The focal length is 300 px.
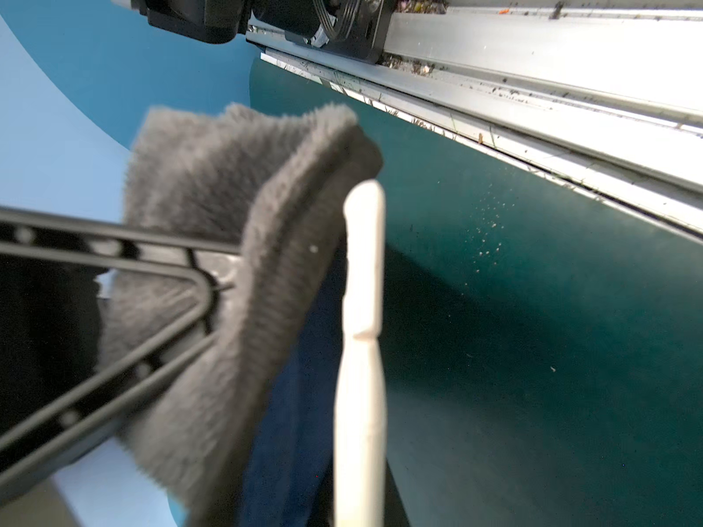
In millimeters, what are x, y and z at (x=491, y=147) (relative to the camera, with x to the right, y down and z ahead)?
(76, -58, 163)

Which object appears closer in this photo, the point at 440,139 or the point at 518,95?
the point at 518,95

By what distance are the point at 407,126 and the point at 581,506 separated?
0.224 metres

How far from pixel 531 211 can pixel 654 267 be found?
0.051 m

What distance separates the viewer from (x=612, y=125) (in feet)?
0.386

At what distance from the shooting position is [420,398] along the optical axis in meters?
0.214

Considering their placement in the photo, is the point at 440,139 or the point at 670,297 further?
the point at 440,139

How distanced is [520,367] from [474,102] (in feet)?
0.449

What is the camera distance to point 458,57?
0.177 m

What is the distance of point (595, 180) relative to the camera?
12.4 centimetres

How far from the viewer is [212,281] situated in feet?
0.219

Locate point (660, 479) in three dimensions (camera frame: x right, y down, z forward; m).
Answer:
(0.119, 0.077, 0.107)

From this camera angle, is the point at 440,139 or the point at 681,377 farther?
the point at 440,139

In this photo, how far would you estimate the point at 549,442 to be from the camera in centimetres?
14.0

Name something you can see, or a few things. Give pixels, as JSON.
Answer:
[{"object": "white strip", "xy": [361, 341]}, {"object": "grey cloth", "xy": [277, 255]}]

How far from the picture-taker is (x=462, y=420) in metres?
0.184

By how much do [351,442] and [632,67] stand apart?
0.517 ft

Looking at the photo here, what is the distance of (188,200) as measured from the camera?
0.069 m
